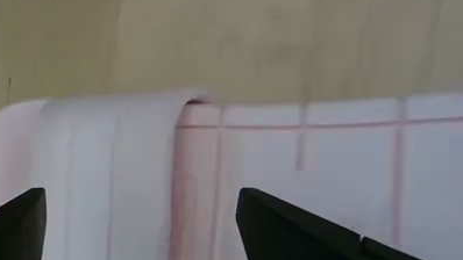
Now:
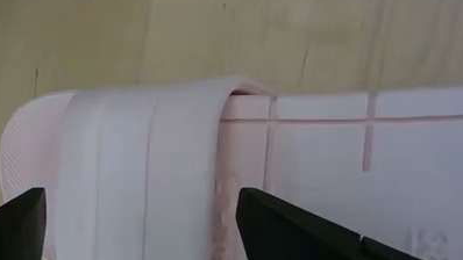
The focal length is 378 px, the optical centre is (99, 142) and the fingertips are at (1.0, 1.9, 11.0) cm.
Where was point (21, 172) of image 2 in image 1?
out of view
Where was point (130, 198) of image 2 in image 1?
[97, 200]
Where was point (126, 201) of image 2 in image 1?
[92, 202]
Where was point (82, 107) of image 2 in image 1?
[52, 115]
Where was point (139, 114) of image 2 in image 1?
[104, 121]
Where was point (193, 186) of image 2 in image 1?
[154, 186]
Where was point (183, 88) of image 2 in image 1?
[144, 98]
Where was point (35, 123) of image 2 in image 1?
[8, 130]
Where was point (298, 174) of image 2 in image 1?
[244, 173]
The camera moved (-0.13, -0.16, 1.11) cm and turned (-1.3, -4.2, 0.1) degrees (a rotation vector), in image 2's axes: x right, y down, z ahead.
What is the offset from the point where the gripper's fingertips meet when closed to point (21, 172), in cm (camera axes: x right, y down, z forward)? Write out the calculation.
Same point in image 1: out of view, so can't triangulate
Estimated depth ≈ 18.9 cm
Right of the camera = (x - centre x) · depth / focal length = (21 - 99) · 18.9 / 378 = -3.9 cm
Down from the camera = (y - centre y) · depth / focal length = (172 - 142) · 18.9 / 378 = 1.5 cm
From the fingertips = (right, down, depth) - fingertips = (-3.9, 1.5, 18.9) - (1.0, 1.9, 11.0) = (-4.9, -0.4, 7.9) cm
Between the fingers? no
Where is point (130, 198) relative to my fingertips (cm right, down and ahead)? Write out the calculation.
Same point in image 1: (97, 200)
Lens distortion: small
Without the rotation = (97, 200) rotated by (1.3, 4.2, -0.1) degrees = (125, 191)
Disparity in y = 191 - 198 = -7 px, too small to triangulate
Estimated depth ≈ 13.1 cm
Right of the camera = (x - centre x) · depth / focal length = (130 - 99) · 13.1 / 378 = 1.1 cm
Down from the camera = (y - centre y) · depth / focal length = (198 - 142) · 13.1 / 378 = 1.9 cm
From the fingertips = (right, down, depth) - fingertips = (1.1, 1.9, 13.1) - (1.0, 1.9, 11.0) = (0.1, 0.0, 2.1) cm
Between the fingers? no
